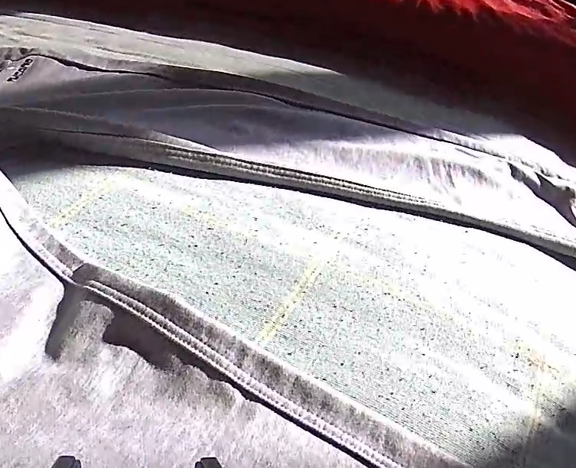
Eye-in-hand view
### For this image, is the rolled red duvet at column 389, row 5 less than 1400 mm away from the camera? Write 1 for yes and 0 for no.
1

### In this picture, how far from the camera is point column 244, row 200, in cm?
The camera is 40.1 cm from point column 244, row 200.

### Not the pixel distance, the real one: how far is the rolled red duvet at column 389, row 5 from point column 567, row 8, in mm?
roughly 493 mm

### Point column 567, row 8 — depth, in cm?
97.4 cm, roughly.

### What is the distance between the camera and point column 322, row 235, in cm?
About 38.3 cm from the camera.

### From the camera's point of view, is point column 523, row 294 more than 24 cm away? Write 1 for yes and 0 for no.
1

